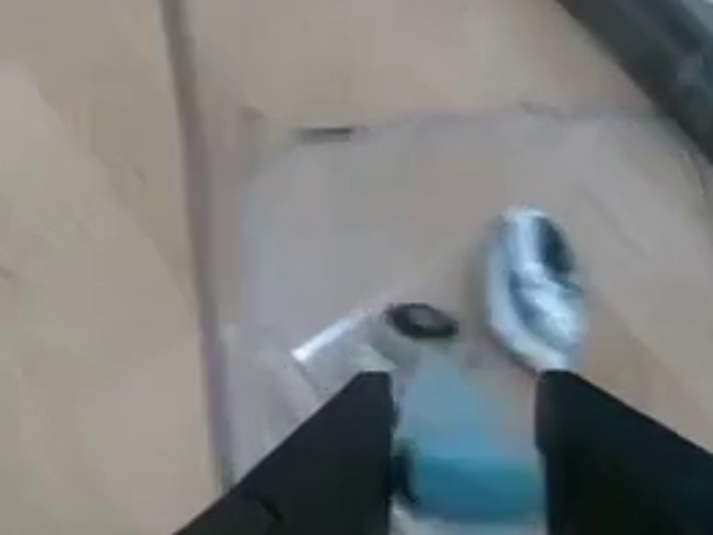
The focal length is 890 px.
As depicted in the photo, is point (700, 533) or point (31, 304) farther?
point (31, 304)

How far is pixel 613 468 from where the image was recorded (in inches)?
3.11

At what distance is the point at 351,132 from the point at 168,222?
6.2 cm

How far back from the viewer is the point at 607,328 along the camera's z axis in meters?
0.246

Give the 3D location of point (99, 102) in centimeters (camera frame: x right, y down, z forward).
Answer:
(-7.8, -5.0, 26.8)

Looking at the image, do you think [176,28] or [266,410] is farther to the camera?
[176,28]

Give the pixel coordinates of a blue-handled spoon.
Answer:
(471, 481)

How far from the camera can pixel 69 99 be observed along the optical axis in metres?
0.267

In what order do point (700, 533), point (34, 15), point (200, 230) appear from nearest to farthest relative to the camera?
point (700, 533) → point (200, 230) → point (34, 15)

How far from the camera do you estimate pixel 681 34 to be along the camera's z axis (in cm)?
28.3

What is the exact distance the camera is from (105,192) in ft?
0.841

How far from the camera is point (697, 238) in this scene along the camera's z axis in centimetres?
26.4

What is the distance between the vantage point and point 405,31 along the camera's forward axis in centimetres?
29.1

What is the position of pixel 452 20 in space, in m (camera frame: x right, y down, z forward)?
(0.032, -0.084, 0.296)

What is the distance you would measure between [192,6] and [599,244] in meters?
0.149

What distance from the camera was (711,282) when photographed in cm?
25.8

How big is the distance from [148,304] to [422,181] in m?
0.087

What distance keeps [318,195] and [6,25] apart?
112 mm
